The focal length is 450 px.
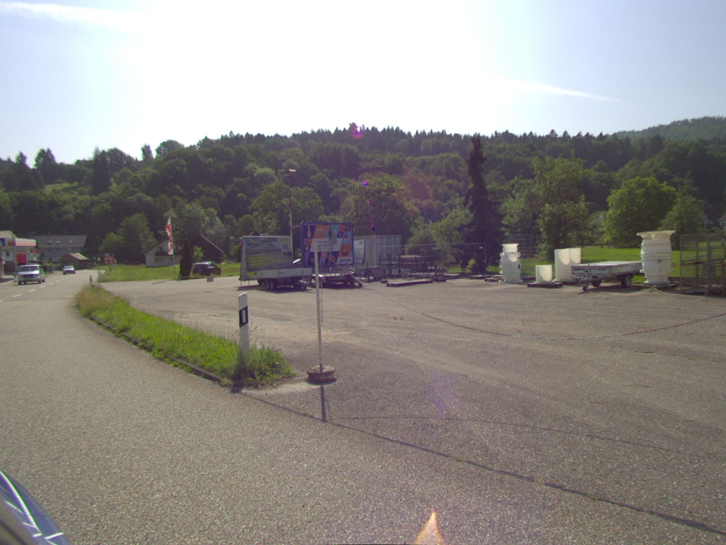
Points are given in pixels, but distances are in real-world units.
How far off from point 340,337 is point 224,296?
13.7 metres

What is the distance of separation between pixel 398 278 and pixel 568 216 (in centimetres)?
1539

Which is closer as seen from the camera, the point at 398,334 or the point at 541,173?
the point at 398,334

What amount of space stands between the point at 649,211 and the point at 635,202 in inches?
112

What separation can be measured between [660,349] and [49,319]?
17989 millimetres

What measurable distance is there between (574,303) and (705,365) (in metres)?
7.69

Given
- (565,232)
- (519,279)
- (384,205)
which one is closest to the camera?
(519,279)

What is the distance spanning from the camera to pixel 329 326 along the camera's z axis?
11.4 metres

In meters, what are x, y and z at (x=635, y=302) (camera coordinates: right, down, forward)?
(7.95, 0.84, 12.98)

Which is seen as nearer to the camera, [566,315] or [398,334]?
[398,334]

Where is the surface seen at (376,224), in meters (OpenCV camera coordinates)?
(1.95, -6.54, 63.69)

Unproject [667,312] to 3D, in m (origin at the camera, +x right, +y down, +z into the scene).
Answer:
(7.45, 0.94, 10.85)

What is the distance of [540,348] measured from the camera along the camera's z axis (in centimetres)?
753

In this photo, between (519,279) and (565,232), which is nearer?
(519,279)

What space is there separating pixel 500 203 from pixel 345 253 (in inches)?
416

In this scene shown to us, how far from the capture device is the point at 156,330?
33.8ft

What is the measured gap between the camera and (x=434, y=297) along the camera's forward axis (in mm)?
17391

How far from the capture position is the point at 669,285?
1601 centimetres

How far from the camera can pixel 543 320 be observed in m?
10.3

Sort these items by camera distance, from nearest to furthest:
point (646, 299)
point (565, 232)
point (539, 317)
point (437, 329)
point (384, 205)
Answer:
1. point (437, 329)
2. point (539, 317)
3. point (646, 299)
4. point (565, 232)
5. point (384, 205)

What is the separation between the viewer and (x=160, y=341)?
8.94 meters

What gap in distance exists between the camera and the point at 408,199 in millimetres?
78856

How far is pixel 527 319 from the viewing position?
35.5 feet
